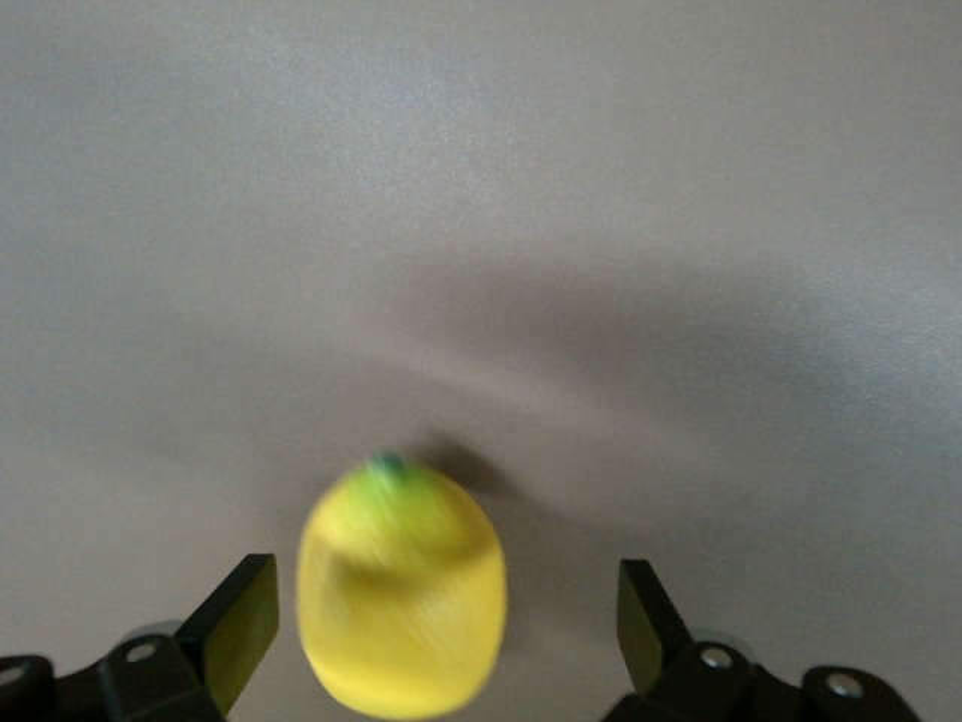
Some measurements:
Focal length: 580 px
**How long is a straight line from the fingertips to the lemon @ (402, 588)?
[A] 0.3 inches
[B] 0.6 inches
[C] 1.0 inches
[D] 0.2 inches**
C

